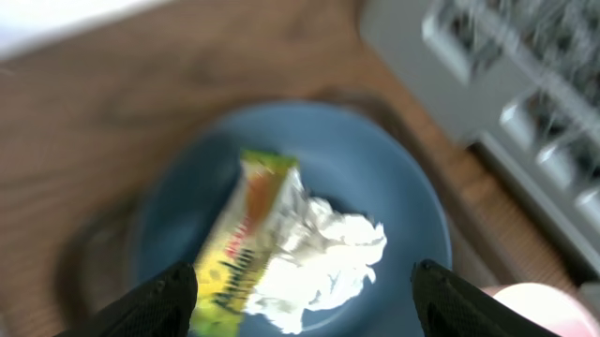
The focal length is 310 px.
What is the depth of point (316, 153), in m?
0.24
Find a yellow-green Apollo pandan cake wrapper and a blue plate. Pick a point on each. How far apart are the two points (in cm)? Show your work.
Yellow-green Apollo pandan cake wrapper: pixel (238, 247), depth: about 20.2 cm
Blue plate: pixel (359, 169), depth: about 23.9 cm
Difference in the image plane: about 10.1 cm
Depth difference = 23.9 - 20.2 = 3.7 cm
Straight-line distance = sqrt(difference in the image plane^2 + depth difference^2) = sqrt(10.1^2 + 3.7^2) = 10.8 cm
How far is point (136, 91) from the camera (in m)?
0.27
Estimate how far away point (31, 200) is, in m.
0.23
